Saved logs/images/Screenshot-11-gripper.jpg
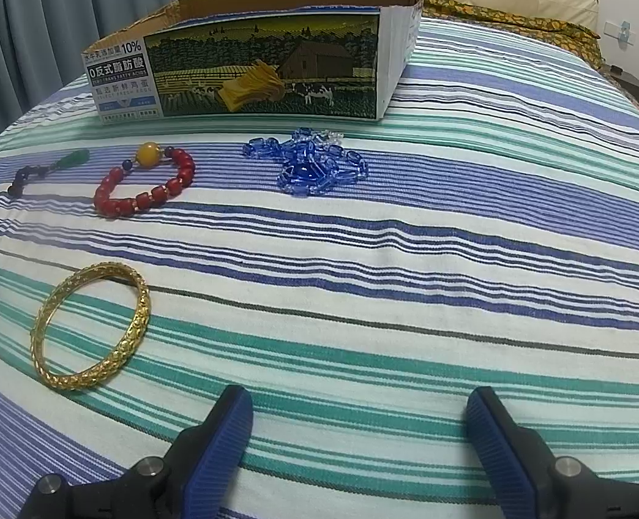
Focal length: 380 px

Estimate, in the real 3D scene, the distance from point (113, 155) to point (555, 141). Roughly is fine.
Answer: 34 cm
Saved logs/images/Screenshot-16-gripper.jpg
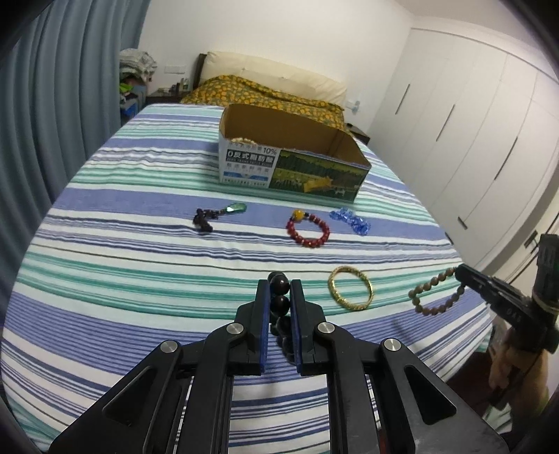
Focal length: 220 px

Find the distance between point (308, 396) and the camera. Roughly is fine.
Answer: 16 cm
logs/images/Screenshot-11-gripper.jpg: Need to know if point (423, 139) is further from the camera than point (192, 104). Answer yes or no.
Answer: No
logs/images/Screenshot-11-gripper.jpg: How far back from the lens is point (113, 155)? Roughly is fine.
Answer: 26 cm
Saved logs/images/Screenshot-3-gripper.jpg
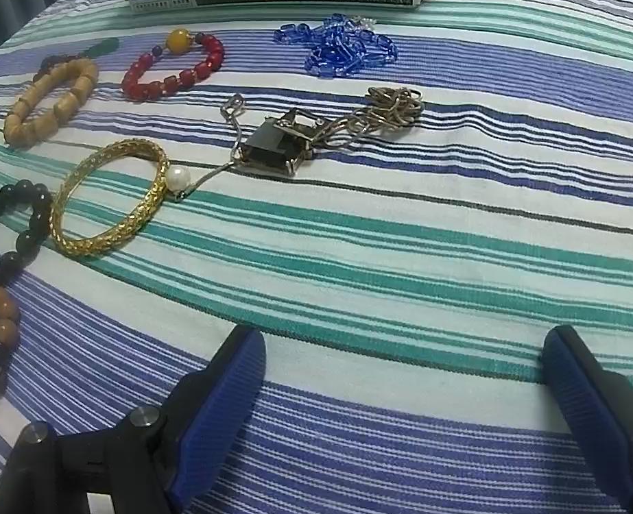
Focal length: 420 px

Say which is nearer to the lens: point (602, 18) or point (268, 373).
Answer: Point (268, 373)
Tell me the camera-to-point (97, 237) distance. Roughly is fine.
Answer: 16 cm
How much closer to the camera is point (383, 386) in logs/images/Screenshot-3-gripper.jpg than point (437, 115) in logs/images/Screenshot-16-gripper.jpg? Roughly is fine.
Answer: 144 cm
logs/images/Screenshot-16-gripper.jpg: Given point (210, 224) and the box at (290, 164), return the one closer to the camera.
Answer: Point (210, 224)
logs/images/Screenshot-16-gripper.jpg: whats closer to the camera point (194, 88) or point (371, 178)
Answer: Point (371, 178)
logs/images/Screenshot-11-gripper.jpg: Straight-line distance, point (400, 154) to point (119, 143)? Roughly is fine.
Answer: 22 cm
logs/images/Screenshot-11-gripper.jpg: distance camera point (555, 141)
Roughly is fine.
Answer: 23 cm
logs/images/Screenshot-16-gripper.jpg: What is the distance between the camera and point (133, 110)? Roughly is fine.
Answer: 150 cm
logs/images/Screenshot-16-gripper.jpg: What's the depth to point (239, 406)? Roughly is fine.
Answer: 14 cm
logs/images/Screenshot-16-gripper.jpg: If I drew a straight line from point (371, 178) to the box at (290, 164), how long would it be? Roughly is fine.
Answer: 32 cm
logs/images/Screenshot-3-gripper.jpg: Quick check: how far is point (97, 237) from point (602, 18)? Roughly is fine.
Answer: 33 cm
